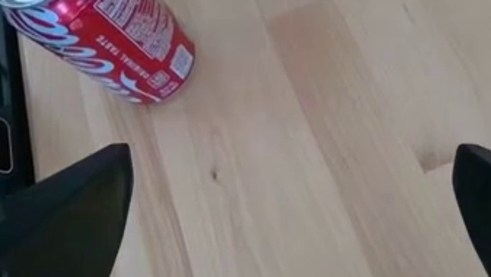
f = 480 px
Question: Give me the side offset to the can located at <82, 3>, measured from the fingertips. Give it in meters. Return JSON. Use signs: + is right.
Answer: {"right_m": -0.09}

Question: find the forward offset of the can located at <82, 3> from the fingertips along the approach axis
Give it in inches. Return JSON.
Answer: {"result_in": 5}

